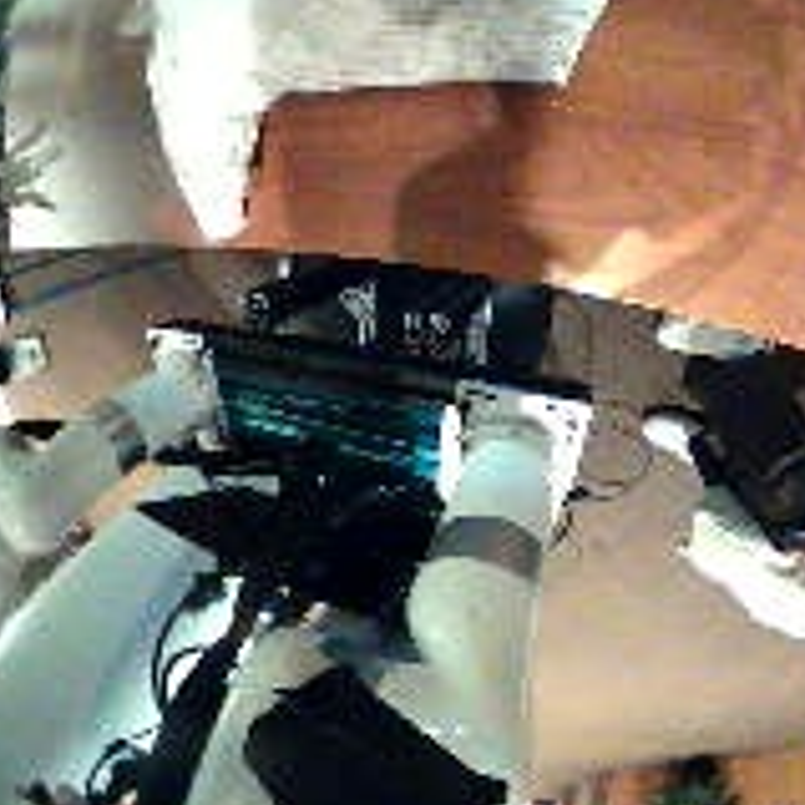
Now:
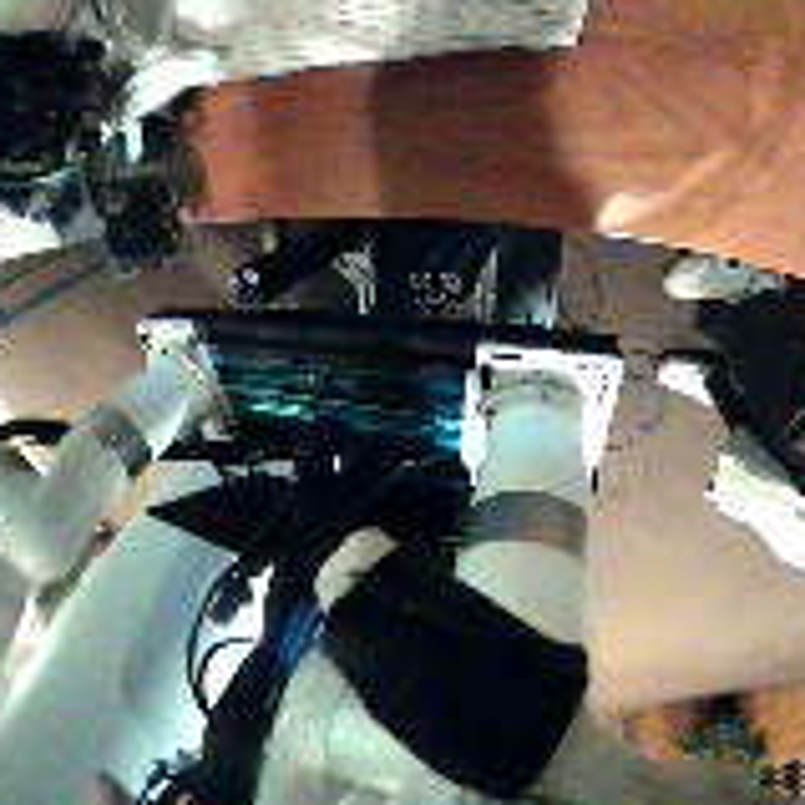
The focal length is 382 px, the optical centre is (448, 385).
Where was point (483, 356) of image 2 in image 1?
[461, 393]
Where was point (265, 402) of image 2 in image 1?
[259, 418]
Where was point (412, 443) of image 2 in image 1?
[391, 470]
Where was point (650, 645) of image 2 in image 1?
[619, 703]
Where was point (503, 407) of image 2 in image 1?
[477, 442]
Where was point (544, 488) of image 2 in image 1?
[504, 515]
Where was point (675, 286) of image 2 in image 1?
[663, 344]
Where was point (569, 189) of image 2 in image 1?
[545, 249]
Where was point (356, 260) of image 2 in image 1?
[360, 296]
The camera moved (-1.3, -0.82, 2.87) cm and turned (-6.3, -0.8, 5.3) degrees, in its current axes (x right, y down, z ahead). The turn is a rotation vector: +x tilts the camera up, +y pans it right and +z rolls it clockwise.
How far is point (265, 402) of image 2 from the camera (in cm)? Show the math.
Match in image 1: (259, 418)
Lens distortion: too large to triangulate
Depth: about 46.1 cm
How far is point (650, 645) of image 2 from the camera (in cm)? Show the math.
Match in image 1: (619, 703)
Lens distortion: too large to triangulate
Depth: about 201.8 cm
